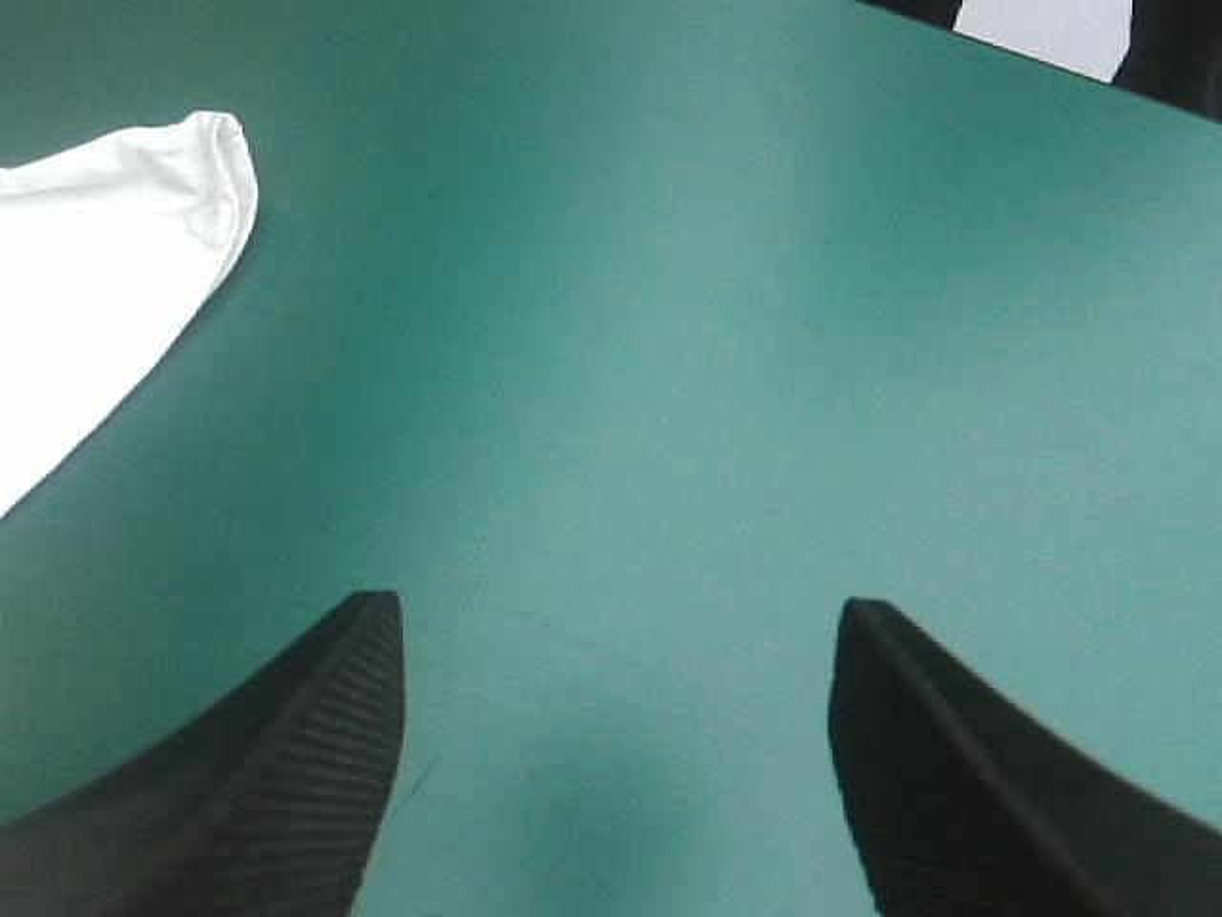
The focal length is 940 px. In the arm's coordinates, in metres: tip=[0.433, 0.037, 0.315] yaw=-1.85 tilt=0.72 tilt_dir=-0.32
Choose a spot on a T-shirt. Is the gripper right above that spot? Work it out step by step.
T-shirt: pixel (117, 247)
Going straight down, the gripper lands at: (581, 732)
Gap right in the image ≈ -0.198 m
Gap up in the image ≈ 0.188 m
Image right, in the arm's axes = (cos(yaw), sin(yaw)) = (cos(-1.85), sin(-1.85)) = (-0.276, -0.961)
Image up, in the arm's axes = (-sin(yaw), cos(yaw)) = (0.961, -0.276)
Move = gap right × image right + gap up × image up = -0.198 × (-0.276, -0.961) + 0.188 × (0.961, -0.276) = (0.235, 0.138) m
Goal = tip + move = (0.433, 0.037) + (0.235, 0.138) = (0.668, 0.175) m
Length of the move = √(0.235² + 0.138²) = 0.273 m
Lined up (within 0.02 m)? 0.273 ≥ 0.02, so no
